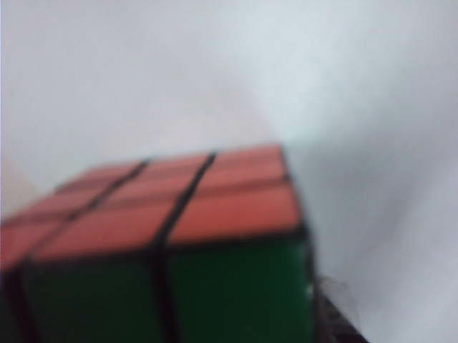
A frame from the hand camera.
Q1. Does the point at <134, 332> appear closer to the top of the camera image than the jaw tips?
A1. no

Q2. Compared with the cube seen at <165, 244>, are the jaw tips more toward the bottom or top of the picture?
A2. bottom

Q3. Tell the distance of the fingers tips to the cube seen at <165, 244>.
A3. 5.3 cm

